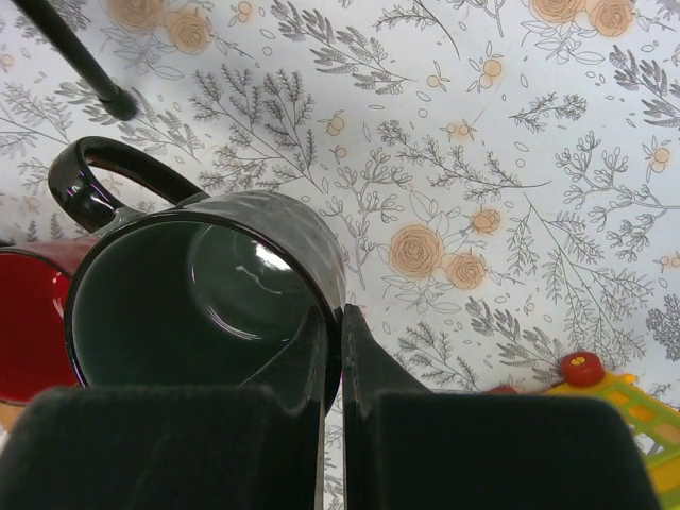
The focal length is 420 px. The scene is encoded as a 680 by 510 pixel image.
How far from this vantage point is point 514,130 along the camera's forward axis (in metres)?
0.295

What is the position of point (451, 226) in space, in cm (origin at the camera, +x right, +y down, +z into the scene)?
(8.1, -2.4, 30.5)

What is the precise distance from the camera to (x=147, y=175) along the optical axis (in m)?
0.160

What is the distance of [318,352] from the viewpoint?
9.8 cm

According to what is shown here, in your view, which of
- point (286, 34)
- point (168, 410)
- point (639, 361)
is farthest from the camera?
point (639, 361)

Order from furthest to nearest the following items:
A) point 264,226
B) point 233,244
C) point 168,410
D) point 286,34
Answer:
point 286,34 > point 233,244 > point 264,226 > point 168,410

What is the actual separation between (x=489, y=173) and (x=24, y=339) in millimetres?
331

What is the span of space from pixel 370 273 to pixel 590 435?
278 millimetres

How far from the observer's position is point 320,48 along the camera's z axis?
28.9cm

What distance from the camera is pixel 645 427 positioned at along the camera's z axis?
0.779 ft

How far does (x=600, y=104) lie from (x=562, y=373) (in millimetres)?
198

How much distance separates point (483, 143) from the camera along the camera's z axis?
0.297 metres

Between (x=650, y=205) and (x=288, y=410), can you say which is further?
(x=650, y=205)

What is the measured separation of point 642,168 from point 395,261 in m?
0.191

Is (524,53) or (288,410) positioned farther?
(524,53)

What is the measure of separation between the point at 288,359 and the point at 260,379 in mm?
12

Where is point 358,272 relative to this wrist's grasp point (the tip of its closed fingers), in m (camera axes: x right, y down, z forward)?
(0.015, -0.010, 0.160)

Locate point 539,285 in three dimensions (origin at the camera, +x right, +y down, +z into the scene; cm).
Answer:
(14.8, 1.9, 31.0)

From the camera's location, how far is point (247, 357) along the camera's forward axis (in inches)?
7.41

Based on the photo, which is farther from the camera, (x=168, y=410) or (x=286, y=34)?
(x=286, y=34)

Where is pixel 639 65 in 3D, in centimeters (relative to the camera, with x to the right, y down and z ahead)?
(21.0, -13.6, 29.0)

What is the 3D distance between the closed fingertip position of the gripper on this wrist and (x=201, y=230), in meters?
0.076

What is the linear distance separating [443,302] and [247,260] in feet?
0.565

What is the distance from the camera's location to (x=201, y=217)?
0.121 meters

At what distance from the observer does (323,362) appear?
0.092 m

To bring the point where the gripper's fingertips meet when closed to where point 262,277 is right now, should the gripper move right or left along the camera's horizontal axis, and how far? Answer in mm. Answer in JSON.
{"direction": "left", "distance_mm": 35}

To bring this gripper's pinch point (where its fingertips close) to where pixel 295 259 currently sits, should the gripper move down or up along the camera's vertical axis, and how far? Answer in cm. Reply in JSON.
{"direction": "up", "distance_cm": 1.9}
